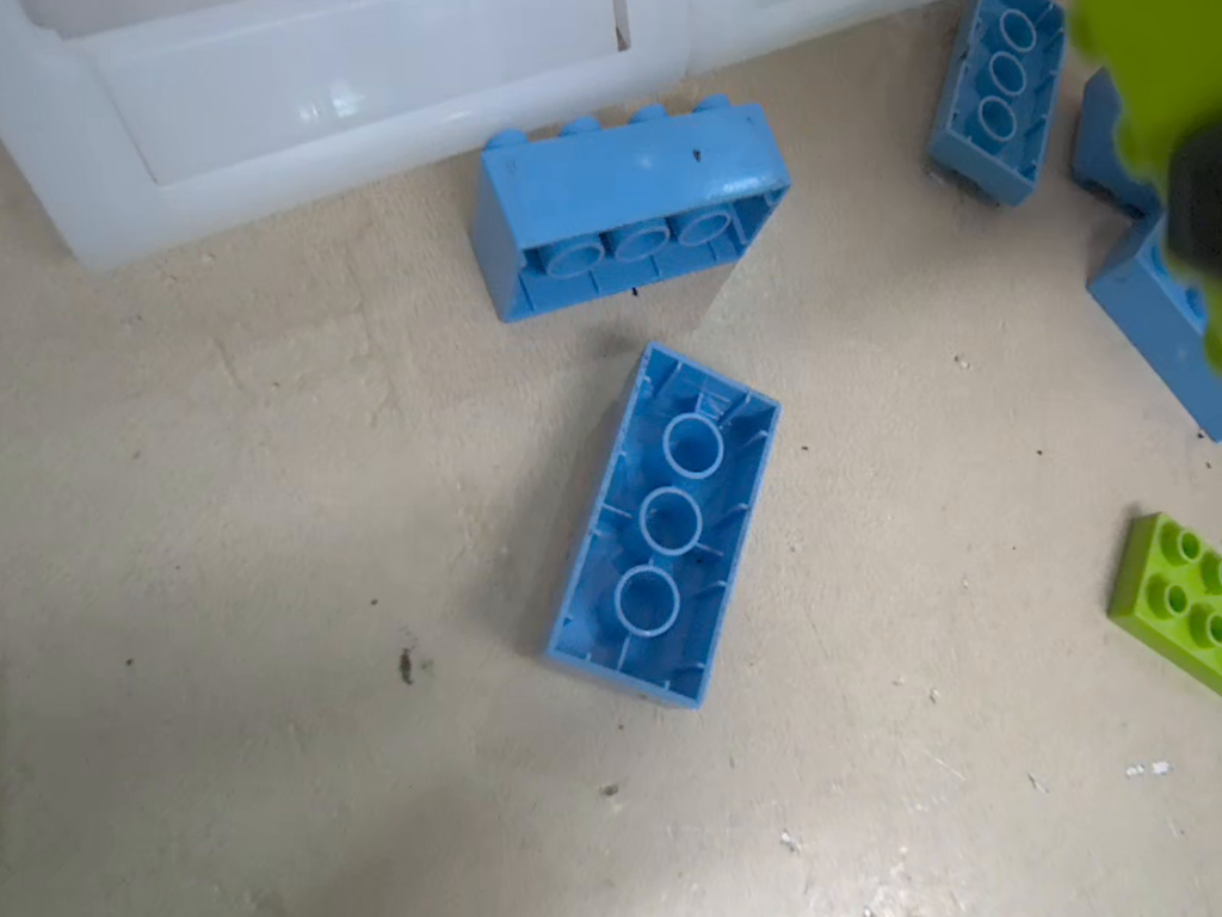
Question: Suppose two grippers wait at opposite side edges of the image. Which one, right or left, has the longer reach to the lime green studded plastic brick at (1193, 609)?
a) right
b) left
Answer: b

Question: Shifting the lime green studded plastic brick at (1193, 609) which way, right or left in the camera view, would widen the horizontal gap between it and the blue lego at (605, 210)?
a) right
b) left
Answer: a

